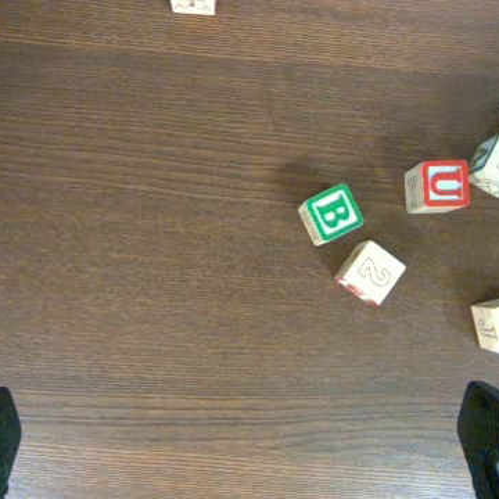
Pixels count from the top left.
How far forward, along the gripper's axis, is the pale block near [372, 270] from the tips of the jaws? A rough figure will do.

~183mm

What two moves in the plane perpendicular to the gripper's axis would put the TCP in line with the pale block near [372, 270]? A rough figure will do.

right 84mm / down 67mm

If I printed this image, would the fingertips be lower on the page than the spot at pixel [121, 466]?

no

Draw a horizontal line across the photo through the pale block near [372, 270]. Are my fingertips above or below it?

below

